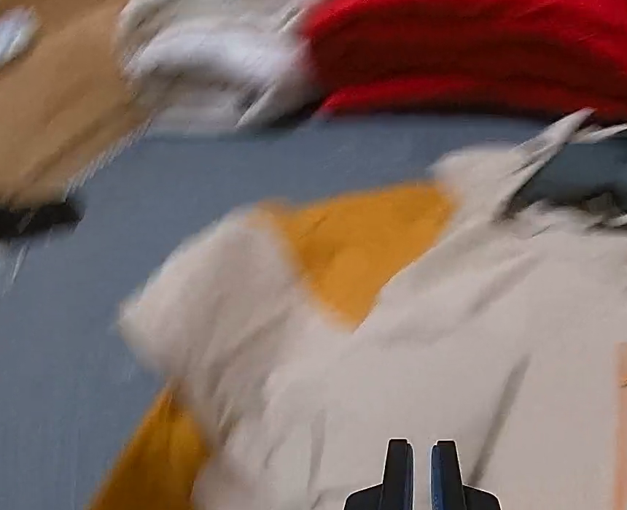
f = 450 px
The spot at pixel (76, 265) and the spot at pixel (222, 399) differ in depth, and the closer of them is the spot at pixel (222, 399).
The spot at pixel (507, 104) appears at a camera distance of 24.1 in.
As the crow flies, the spot at pixel (464, 98) to the spot at pixel (76, 265) is 26.4 in.
The camera sees the spot at pixel (464, 98) at a depth of 25.3 in.
Between the spot at pixel (562, 322) and the spot at pixel (294, 99), the lens is nearest to the spot at pixel (562, 322).
